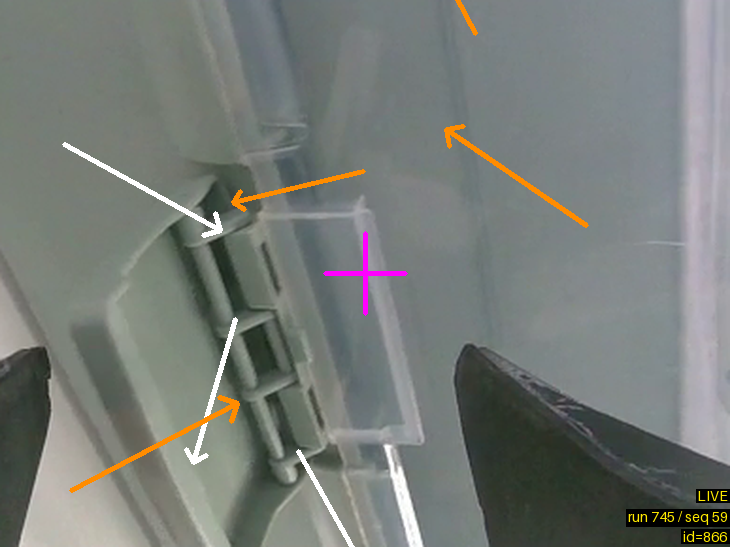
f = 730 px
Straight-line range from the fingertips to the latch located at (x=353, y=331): 3.1 cm.
